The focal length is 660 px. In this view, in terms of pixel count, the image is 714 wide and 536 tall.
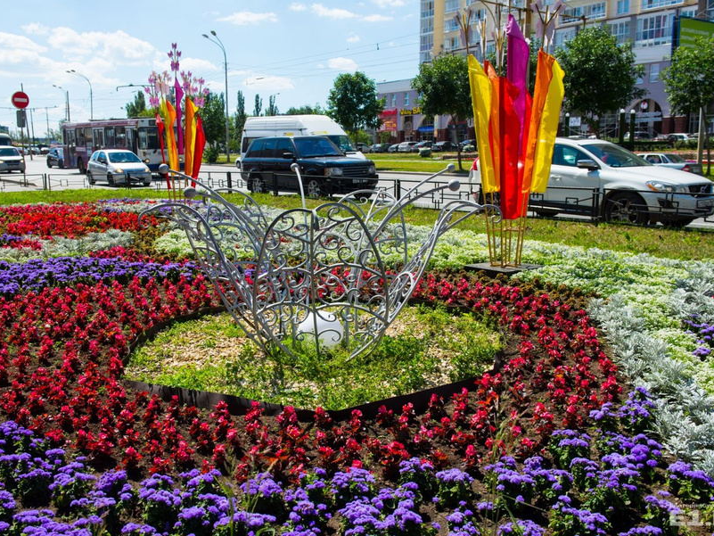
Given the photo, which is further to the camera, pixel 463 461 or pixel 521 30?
pixel 521 30

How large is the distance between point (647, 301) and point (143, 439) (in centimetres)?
480

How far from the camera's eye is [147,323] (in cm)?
639

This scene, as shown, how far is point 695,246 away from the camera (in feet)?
31.7

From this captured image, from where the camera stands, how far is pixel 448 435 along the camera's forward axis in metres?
4.03

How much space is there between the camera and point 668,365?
15.2 feet

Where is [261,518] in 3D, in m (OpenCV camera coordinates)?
(-0.44, 1.16, 3.05)

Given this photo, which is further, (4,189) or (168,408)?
(4,189)

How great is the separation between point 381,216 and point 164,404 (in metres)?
8.99

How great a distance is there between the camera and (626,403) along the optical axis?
423 centimetres

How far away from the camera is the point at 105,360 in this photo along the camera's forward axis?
214 inches

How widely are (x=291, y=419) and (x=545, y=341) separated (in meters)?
2.52

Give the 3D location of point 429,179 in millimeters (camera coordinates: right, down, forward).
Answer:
(707, -864, 6472)

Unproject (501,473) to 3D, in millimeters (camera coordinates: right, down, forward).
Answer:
(754, 1070, 3453)

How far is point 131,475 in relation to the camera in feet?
12.1

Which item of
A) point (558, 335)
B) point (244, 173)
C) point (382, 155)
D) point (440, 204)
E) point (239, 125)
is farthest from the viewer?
point (239, 125)

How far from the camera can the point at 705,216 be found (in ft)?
38.5

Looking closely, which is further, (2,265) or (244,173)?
(244,173)

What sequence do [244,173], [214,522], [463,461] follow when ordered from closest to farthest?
1. [214,522]
2. [463,461]
3. [244,173]

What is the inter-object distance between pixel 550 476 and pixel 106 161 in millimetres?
26688

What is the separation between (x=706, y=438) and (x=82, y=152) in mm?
39157

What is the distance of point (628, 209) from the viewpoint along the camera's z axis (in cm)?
1231

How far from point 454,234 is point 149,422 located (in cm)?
702
